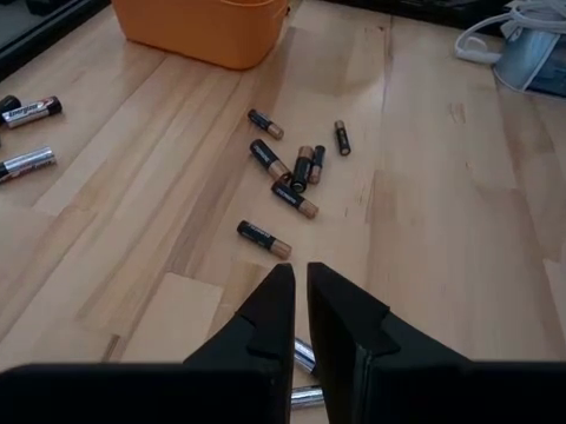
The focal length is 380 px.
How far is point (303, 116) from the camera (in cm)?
39.6
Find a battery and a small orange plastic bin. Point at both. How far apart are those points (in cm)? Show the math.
Battery: pixel (7, 170), depth ≈ 29.8 cm
Small orange plastic bin: pixel (219, 31), depth ≈ 39.9 cm
Offset across the image ≈ 22.2 cm
Depth offset = 39.9 − 29.8 = 10.1 cm
Total distance = √(offset across the image² + depth offset²) = √(22.2² + 10.1²) = 24.4 cm
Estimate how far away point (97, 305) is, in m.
0.244
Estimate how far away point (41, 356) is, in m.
0.221
